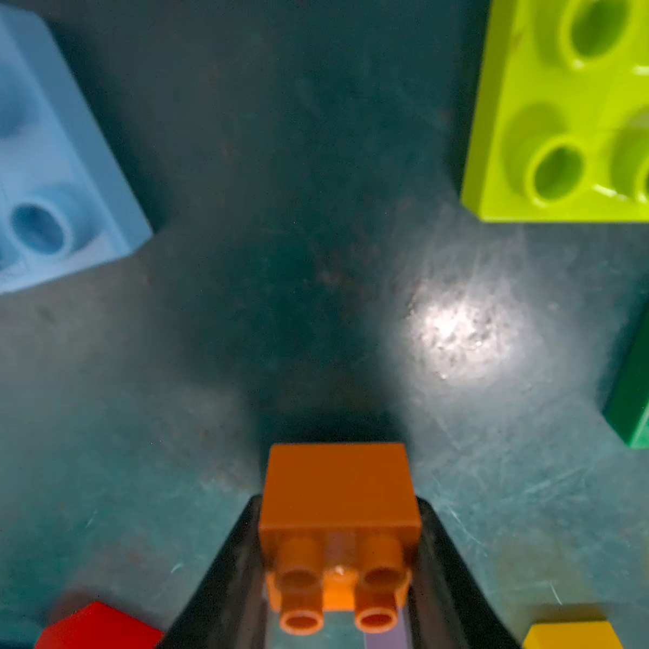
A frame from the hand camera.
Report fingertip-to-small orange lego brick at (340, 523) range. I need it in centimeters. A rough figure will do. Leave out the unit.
2
